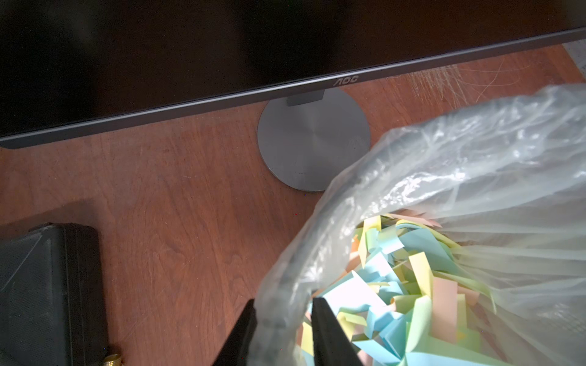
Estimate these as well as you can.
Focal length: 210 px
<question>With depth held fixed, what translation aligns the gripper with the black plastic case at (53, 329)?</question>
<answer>left 27.1 cm, down 15.7 cm</answer>
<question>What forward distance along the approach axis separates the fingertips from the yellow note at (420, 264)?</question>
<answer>6.6 cm</answer>
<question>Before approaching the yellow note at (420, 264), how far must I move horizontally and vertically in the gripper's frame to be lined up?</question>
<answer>right 11.2 cm, down 4.9 cm</answer>
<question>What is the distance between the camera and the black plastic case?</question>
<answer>23.4 cm</answer>
